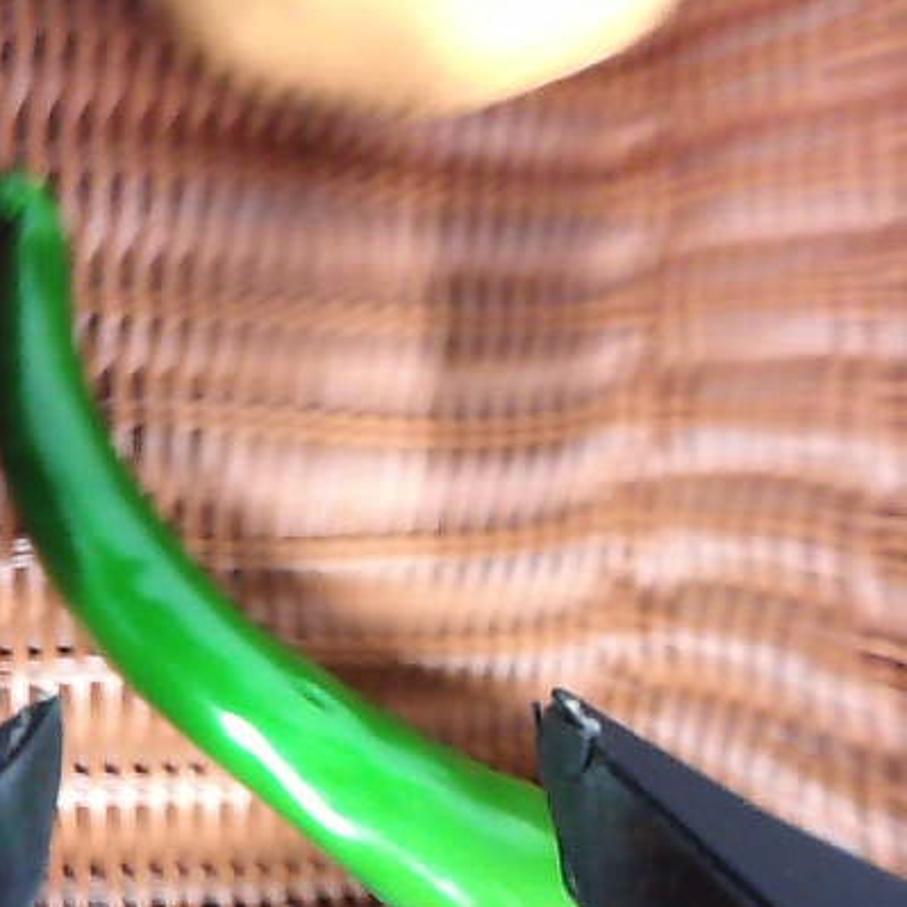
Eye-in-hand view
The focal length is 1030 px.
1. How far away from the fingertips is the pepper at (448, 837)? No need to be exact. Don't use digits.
Two inches.
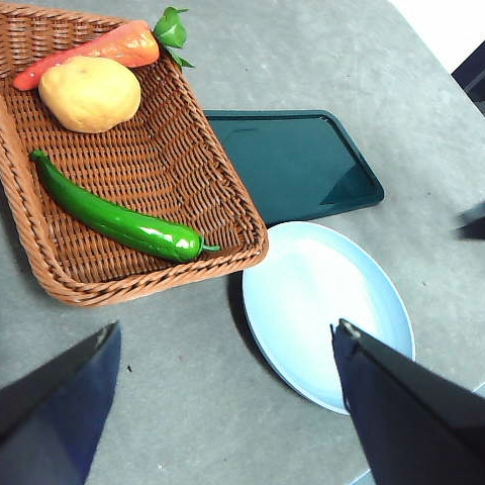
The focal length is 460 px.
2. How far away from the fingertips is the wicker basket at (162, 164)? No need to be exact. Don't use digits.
Fourteen inches.
